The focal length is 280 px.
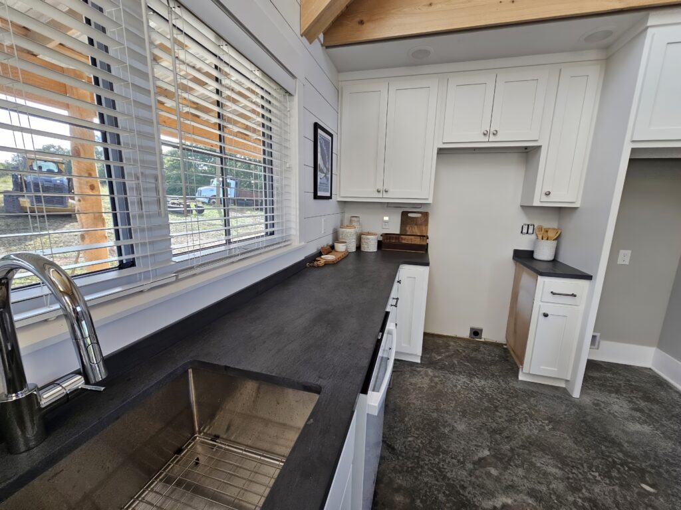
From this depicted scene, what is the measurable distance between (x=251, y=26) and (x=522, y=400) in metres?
2.75

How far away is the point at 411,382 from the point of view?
7.16 feet

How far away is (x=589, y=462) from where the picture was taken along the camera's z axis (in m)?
1.54

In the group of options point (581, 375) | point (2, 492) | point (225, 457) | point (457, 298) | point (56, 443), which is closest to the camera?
point (2, 492)

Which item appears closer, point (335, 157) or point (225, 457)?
point (225, 457)

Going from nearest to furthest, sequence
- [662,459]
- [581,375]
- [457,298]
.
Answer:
1. [662,459]
2. [581,375]
3. [457,298]

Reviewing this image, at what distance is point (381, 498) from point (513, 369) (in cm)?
165

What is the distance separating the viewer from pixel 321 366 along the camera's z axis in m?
0.81

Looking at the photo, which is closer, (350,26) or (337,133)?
(350,26)

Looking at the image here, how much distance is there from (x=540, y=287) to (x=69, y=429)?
253 centimetres

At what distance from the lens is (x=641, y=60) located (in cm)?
162

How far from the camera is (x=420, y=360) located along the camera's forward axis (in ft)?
8.05

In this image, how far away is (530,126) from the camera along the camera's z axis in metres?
2.12

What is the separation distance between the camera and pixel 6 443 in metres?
0.51

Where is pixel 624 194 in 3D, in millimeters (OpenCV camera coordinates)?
(2330, -499, 2266)

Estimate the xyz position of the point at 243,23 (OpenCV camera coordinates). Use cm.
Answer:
(-38, -90, 108)

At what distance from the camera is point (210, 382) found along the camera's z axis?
85 cm

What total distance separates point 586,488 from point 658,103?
86.8 inches

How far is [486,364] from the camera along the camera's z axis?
2.42 meters

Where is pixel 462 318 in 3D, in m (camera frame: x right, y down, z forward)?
(1.25, 0.65, 2.83)

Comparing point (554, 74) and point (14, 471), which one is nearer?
point (14, 471)

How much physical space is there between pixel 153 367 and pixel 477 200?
2698 mm

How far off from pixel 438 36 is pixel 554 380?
8.81 ft
